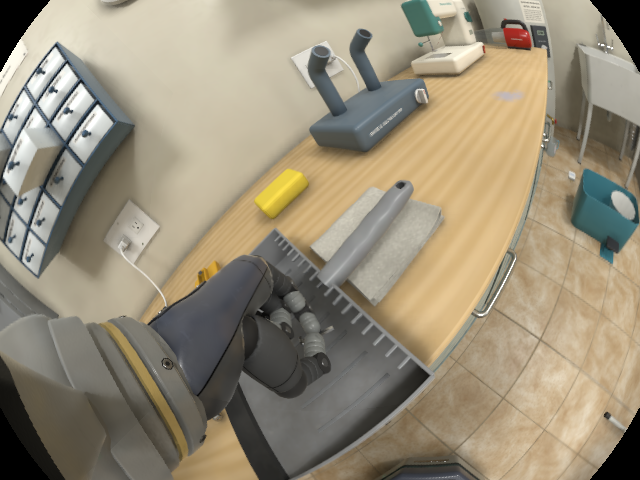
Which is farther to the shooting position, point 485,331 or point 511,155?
point 485,331

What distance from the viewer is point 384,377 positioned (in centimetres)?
15.2

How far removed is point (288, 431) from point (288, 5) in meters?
0.873

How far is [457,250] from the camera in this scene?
0.188m

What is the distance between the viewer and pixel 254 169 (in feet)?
1.794

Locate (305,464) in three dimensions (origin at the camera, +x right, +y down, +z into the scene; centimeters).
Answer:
(-1.3, 20.6, 12.3)

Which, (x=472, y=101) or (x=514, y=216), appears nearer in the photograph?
(x=514, y=216)

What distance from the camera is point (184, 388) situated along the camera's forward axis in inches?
1.78

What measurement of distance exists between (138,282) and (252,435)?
555 mm

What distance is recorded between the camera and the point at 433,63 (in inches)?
17.34

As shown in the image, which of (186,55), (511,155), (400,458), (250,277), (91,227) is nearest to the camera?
(250,277)

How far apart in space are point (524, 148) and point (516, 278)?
933mm

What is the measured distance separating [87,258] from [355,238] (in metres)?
0.688

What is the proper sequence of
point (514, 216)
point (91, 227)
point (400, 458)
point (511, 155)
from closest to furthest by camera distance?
1. point (514, 216)
2. point (511, 155)
3. point (91, 227)
4. point (400, 458)

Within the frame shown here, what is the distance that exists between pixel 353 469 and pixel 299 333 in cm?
104.6

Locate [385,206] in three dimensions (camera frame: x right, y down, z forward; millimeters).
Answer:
(60, -31, 192)

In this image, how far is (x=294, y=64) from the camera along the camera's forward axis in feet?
1.514

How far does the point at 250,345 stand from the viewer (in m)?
0.084

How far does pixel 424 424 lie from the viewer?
0.616m

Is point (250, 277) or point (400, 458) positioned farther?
point (400, 458)

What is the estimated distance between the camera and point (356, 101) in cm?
41.8

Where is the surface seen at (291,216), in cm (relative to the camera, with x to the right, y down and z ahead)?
(-4.9, -4.0, 36.8)

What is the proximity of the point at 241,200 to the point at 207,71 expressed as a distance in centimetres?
35.4
